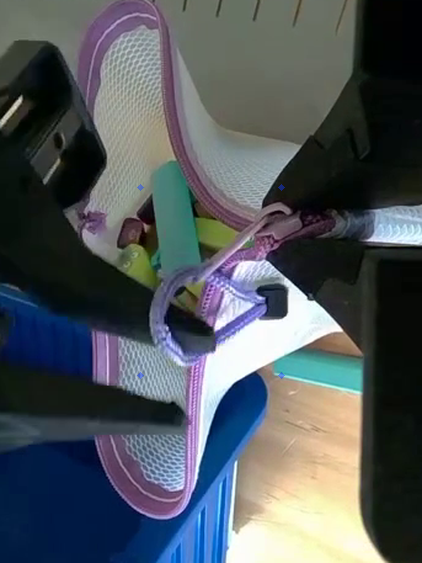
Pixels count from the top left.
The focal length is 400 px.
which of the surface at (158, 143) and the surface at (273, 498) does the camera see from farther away The surface at (273, 498).
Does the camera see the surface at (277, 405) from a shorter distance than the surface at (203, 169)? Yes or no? No.
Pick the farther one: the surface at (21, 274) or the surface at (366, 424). The surface at (21, 274).
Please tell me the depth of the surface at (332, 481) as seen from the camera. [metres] About 0.337 meters.
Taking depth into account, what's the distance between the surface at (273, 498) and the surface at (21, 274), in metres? About 0.353 meters.
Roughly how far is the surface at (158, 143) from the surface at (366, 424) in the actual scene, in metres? About 0.182 meters.
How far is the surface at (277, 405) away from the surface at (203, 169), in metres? About 0.264 meters.
